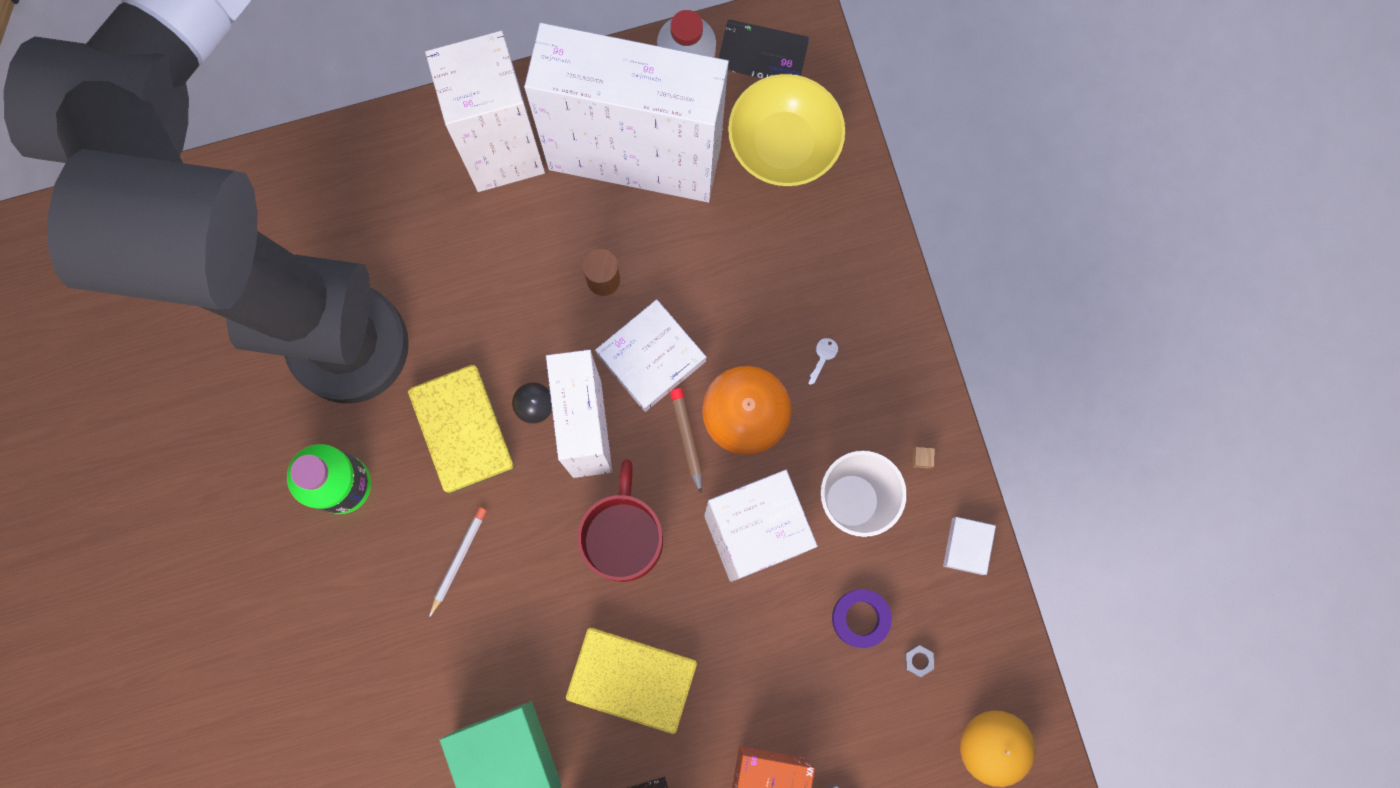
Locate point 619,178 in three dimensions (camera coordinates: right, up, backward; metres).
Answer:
(-0.080, 0.213, -1.358)

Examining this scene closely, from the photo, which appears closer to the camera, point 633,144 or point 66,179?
point 66,179

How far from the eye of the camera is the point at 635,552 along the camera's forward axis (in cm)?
131.8

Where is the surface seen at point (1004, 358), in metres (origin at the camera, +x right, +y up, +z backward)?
(0.445, 0.052, -2.007)

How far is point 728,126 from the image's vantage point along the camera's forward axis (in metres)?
1.389

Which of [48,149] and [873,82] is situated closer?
[48,149]

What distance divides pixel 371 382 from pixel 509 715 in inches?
13.46

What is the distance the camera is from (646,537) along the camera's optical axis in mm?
1320

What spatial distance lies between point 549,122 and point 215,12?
32.0cm

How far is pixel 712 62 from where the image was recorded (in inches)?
45.83

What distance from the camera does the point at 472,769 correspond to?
3.959 feet

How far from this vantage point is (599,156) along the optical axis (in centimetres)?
130.3

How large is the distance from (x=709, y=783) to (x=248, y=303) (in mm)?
626

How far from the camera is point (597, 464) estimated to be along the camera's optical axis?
1245 mm

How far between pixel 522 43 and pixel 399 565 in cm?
102.3

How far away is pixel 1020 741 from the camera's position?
1.242 m

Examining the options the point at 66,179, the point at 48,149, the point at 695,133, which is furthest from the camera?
the point at 695,133
